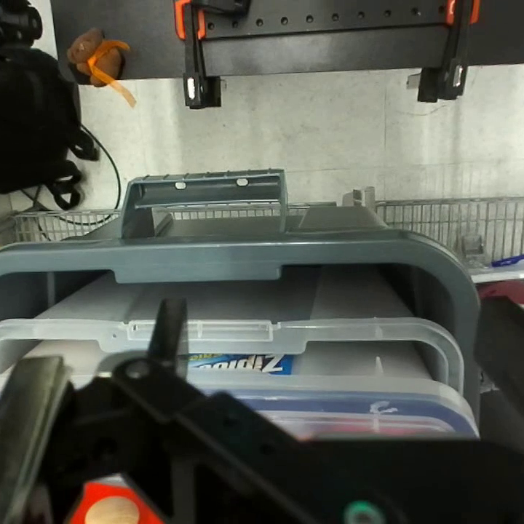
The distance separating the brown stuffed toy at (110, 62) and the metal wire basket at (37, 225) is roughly 99.7 cm.
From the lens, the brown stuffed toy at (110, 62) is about 57.9 cm away.
